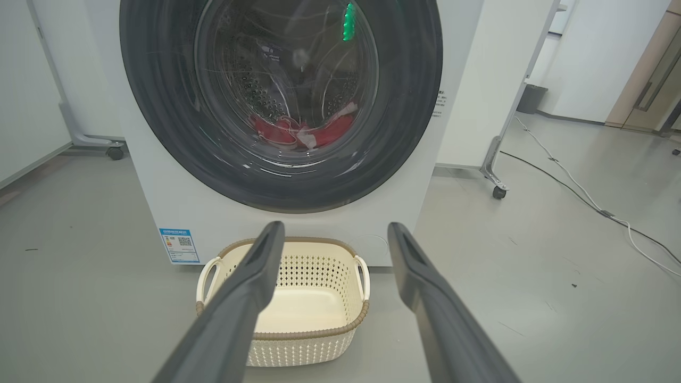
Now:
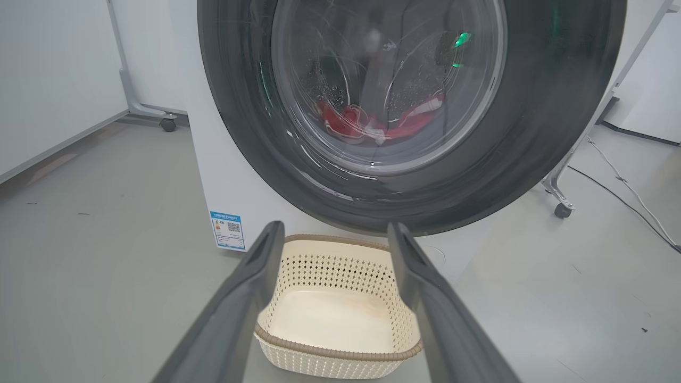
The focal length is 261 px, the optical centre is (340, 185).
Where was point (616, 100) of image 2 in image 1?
[544, 90]
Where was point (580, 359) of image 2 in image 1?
[519, 319]
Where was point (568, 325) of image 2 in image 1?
[507, 291]
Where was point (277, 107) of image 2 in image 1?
[211, 123]
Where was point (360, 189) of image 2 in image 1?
[297, 189]
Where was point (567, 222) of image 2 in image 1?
[505, 202]
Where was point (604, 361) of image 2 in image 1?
[540, 317]
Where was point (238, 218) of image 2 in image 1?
[187, 231]
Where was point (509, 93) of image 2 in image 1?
[406, 93]
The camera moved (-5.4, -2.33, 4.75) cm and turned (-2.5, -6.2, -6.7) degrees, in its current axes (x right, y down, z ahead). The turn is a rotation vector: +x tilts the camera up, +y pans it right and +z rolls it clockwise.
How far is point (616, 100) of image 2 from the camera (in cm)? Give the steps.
Same point in image 1: (544, 90)
Lens distortion: too large to triangulate
Depth by eye ≈ 199.3 cm
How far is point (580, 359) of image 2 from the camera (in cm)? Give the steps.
Same point in image 1: (519, 319)
Lens distortion: too large to triangulate
Depth by eye ≈ 48.0 cm
